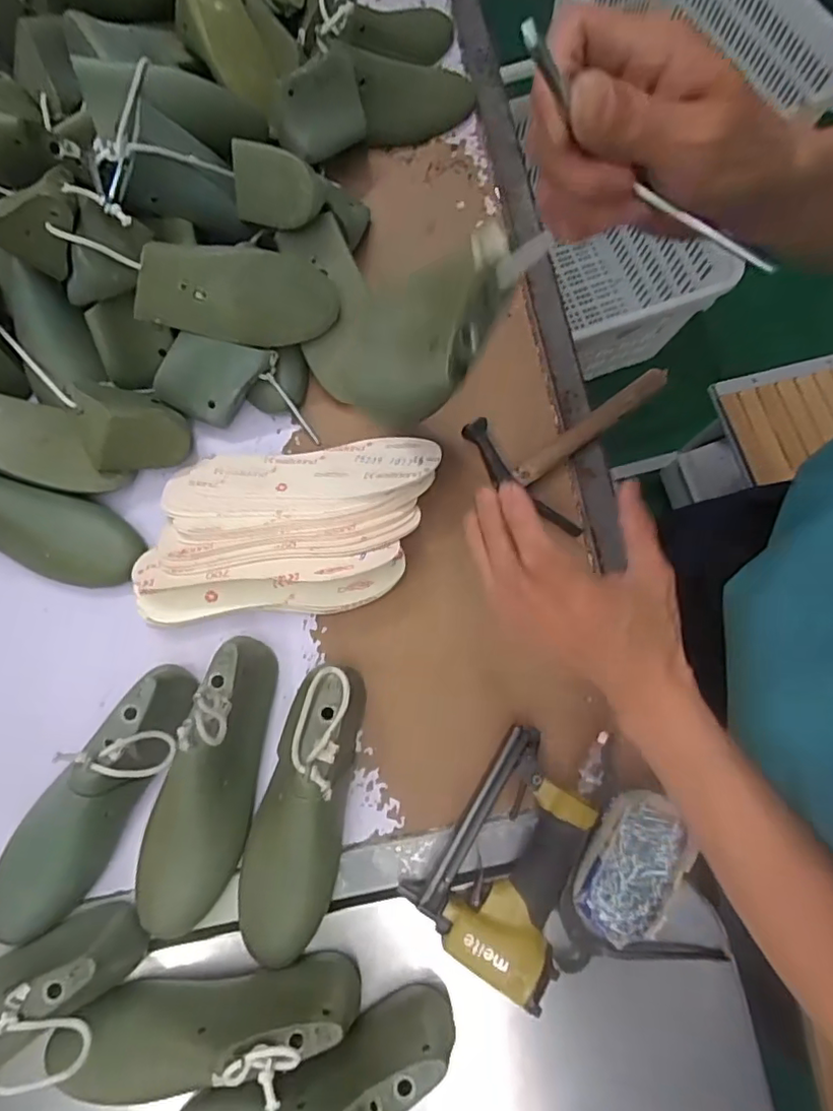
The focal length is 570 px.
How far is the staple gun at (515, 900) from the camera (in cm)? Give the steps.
Edge pixels: (583, 797), (462, 966)
True size ≈ 18.5 cm
Size in pixels = √((583 − 462)² + (966 − 797)²) = 208 px
Distance = focal length × true size / size in pixels = 570 × 18.5 / 208 = 50.7 cm
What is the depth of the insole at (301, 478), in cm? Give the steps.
Edge pixels: (160, 498), (438, 467)
True size ≈ 28.1 cm
Size in pixels = √((438 − 160)² + (498 − 467)²) = 280 px
Distance = focal length × true size / size in pixels = 570 × 28.1 / 280 = 57.2 cm
